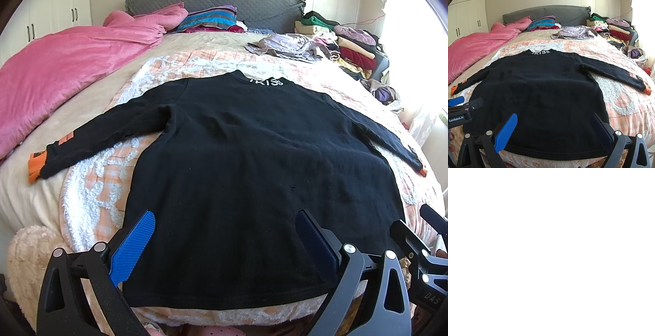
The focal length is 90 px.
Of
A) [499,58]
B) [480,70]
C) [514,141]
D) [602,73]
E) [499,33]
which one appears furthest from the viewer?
[499,33]

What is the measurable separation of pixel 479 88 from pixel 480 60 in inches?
21.73

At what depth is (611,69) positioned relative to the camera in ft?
0.998

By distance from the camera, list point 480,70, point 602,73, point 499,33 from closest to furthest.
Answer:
point 602,73, point 480,70, point 499,33

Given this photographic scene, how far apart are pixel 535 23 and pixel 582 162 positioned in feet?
6.639

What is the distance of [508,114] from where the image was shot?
18.8 centimetres

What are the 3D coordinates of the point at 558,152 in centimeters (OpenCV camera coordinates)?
(1.3, 12.7, 13.3)

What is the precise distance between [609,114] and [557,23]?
6.948ft

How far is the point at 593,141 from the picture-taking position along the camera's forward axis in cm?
13.6

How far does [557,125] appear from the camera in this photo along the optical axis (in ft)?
0.555

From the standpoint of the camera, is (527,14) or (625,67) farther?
(527,14)

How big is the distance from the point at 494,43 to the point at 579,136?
1.032 metres

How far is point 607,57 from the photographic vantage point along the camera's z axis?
418mm

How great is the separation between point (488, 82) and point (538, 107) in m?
0.234

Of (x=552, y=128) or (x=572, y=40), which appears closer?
(x=552, y=128)

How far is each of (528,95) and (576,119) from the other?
12.8 centimetres

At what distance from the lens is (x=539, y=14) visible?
162.7 centimetres

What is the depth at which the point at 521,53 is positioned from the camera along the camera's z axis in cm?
45.2

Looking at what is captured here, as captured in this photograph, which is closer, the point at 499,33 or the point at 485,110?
the point at 485,110

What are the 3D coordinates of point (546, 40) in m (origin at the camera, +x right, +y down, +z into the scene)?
(-0.044, -0.367, 0.699)

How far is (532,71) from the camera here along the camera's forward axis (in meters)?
0.326

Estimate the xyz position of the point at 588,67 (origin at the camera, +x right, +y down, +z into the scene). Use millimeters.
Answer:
(128, -58, 287)

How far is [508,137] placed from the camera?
0.076 meters
